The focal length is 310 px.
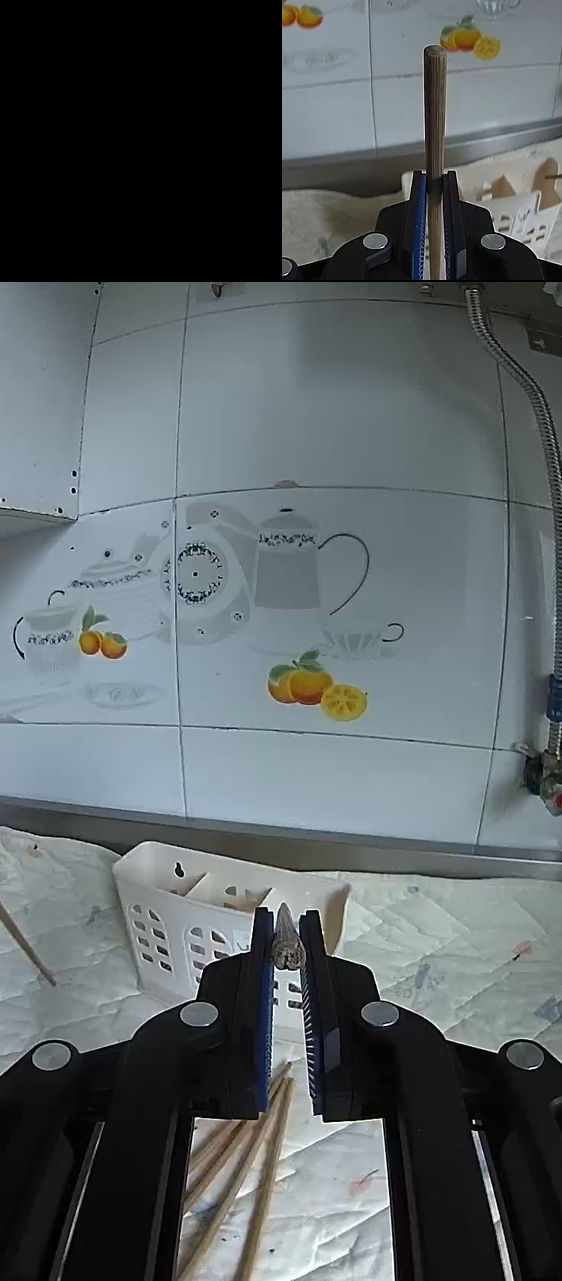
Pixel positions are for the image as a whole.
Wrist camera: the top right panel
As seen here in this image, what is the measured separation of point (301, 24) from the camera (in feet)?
1.160

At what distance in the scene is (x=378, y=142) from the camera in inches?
18.42

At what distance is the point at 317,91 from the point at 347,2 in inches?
4.96

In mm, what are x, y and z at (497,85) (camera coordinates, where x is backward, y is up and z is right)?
(-484, 87, 121)

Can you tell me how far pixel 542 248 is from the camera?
0.392 metres

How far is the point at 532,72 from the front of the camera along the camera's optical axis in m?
0.493

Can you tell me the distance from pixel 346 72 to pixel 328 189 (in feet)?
0.568

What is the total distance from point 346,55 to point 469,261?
0.366m

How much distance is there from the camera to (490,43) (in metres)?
0.446

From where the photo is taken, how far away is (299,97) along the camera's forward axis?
39.9cm

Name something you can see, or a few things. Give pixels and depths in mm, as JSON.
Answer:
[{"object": "chopstick", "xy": [434, 129], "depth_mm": 111}]

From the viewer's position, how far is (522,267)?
0.064 meters

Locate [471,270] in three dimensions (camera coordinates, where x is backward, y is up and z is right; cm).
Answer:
(-7.0, -3.2, 1.2)

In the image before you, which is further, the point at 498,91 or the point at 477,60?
the point at 498,91

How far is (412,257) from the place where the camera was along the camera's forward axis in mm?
74

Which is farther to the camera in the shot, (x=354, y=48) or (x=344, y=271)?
(x=354, y=48)

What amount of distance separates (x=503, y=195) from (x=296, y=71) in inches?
12.32

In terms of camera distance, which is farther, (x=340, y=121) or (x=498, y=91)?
(x=498, y=91)
